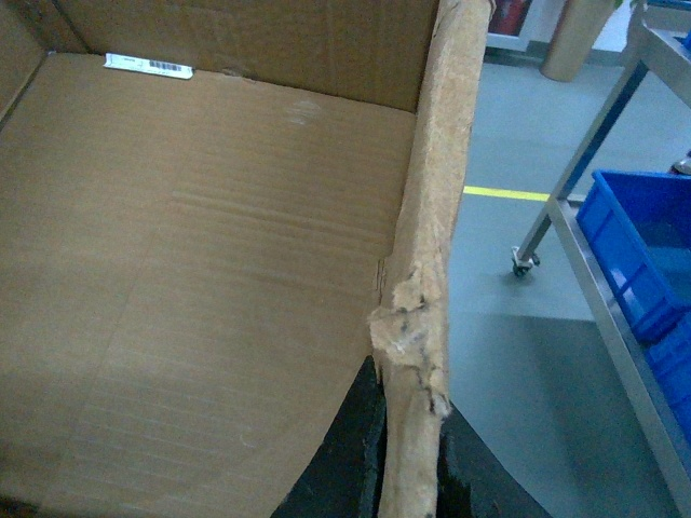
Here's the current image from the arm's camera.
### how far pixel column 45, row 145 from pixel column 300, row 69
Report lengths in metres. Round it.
About 0.18 m.

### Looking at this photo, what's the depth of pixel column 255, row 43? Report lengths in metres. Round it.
About 0.29 m.

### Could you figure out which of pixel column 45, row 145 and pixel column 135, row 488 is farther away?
Pixel column 45, row 145.

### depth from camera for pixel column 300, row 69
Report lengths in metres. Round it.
About 0.30 m.

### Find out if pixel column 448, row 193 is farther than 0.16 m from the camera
No.

